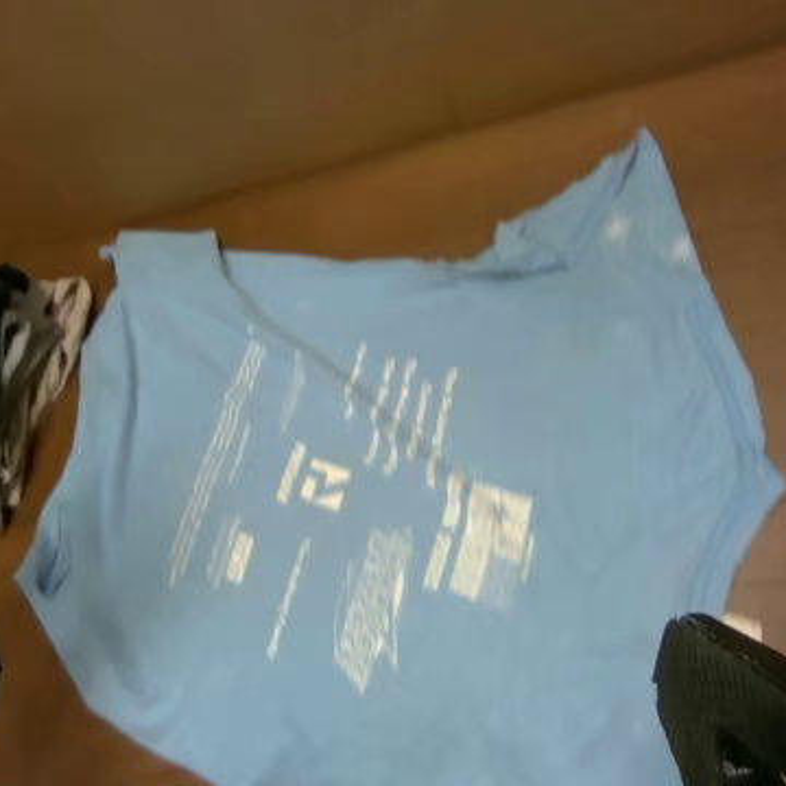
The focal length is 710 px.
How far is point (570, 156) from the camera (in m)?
0.657
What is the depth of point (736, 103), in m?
0.608
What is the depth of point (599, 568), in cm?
51.0
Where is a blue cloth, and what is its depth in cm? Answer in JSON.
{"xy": [422, 479], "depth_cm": 59.3}
